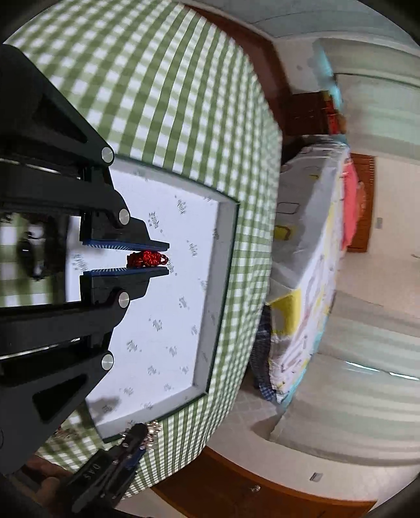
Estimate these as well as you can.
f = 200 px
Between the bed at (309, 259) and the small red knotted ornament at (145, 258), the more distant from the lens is the bed.
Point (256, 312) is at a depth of 0.49 m.
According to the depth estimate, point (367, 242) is 2.08 m from the camera.
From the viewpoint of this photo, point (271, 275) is 0.53 m away.
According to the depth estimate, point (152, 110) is 0.17 m from the camera.
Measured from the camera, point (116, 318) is 0.07 m away.
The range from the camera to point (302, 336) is 0.85 m.
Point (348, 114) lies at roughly 1.24 m from the camera.
